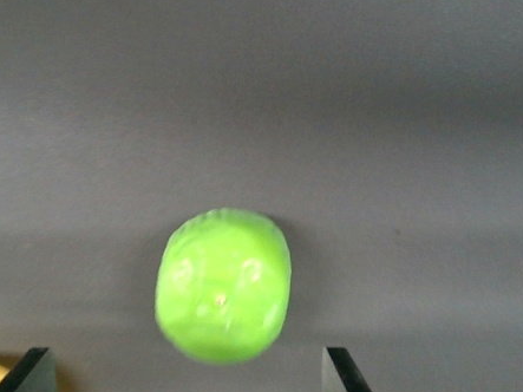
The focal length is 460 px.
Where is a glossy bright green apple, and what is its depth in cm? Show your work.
Pixel: (223, 283)
Edge pixels: (157, 286), (288, 286)
Apparent size = 288 - 157 = 131 px
Physical size ≈ 6.1 cm
Depth = focal length × physical size / apparent size = 460 × 6.1 / 131 = 21.4 cm
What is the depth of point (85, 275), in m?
0.270
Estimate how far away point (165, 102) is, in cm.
26.3
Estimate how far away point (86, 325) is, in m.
0.271
